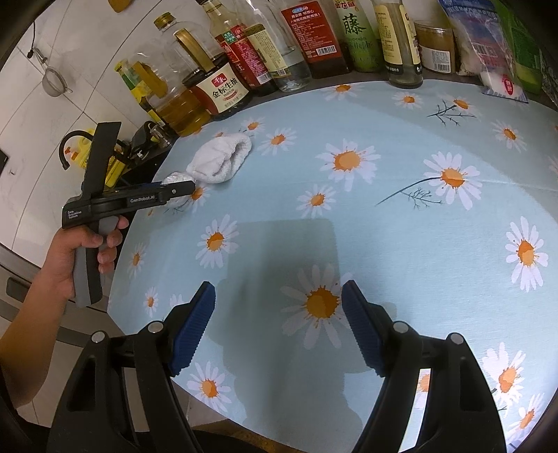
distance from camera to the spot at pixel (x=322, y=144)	22 centimetres
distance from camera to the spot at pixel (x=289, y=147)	24 centimetres
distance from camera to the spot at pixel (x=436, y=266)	12 centimetres
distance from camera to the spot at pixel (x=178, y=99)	34 centimetres
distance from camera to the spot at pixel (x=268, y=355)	15 centimetres
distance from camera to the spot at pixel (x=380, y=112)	20 centimetres
